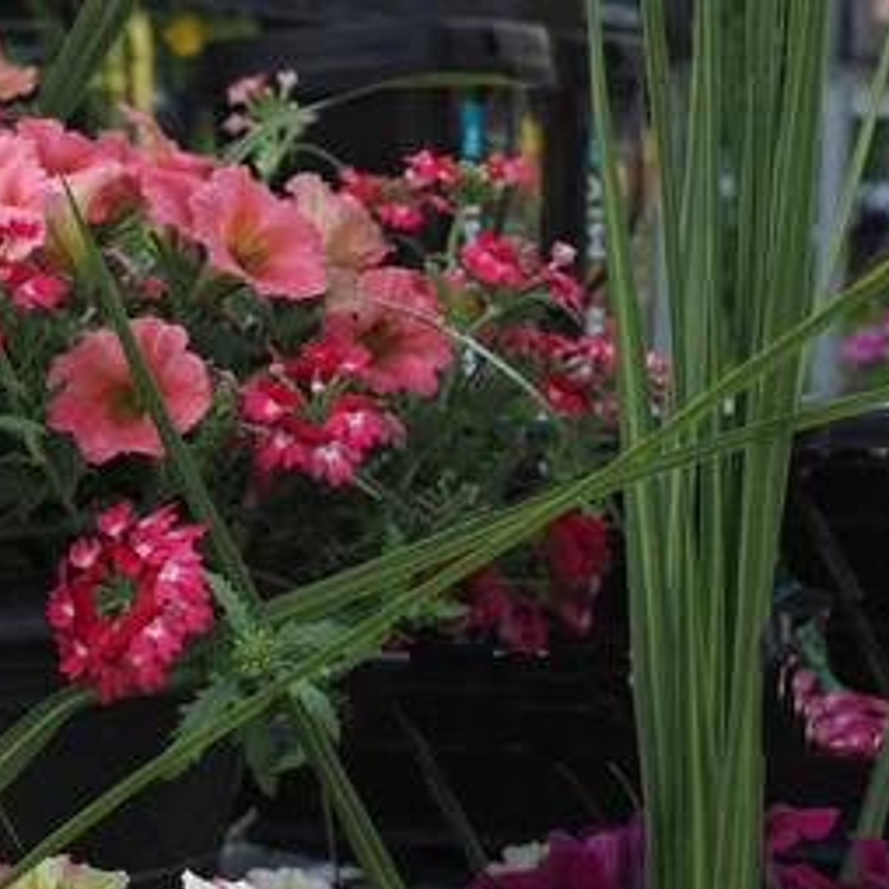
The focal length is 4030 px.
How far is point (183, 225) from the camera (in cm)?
149.8
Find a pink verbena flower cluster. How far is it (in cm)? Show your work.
Position in the image: (127, 600)
Edge pixels: (99, 698), (169, 509)
Span in the image = sqrt((169 - 99)**2 + (698 - 509)**2) = 202 px
Real span ~ 6.9 cm
Depth = focal length * real span / span in the image = 4030 * 6.9 / 202 = 137.7 cm
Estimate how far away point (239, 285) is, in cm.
153.6
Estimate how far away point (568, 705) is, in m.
1.854
